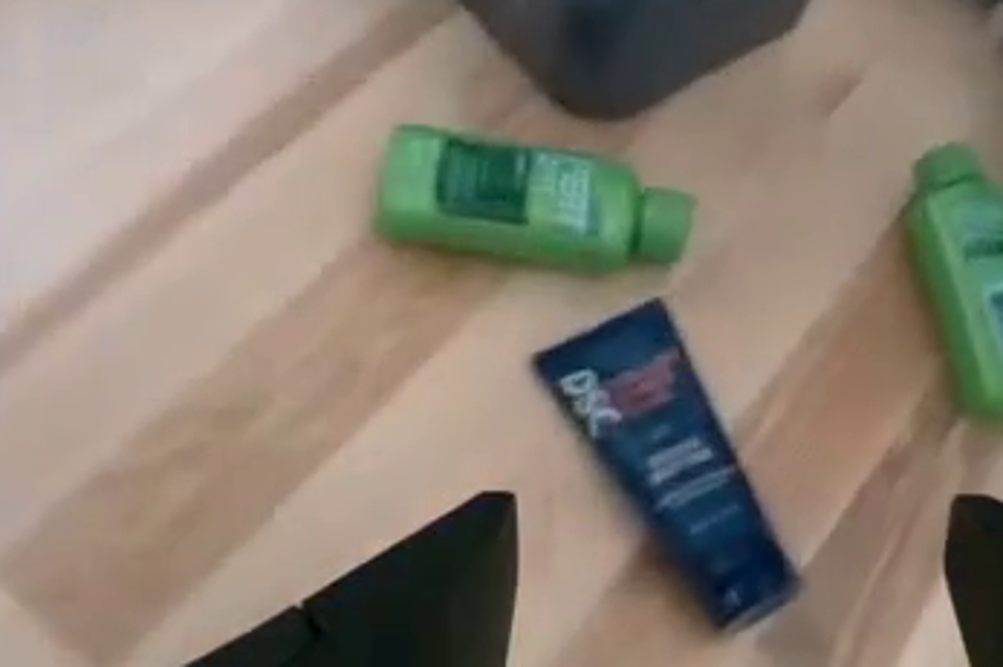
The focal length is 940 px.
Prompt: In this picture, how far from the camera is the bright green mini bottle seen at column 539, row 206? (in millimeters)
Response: around 297 mm

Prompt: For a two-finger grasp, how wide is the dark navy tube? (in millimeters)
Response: around 37 mm

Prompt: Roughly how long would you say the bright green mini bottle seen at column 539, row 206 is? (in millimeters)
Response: around 100 mm

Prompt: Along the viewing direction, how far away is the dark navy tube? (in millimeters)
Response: around 303 mm

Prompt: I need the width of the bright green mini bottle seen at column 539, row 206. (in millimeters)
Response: around 36 mm

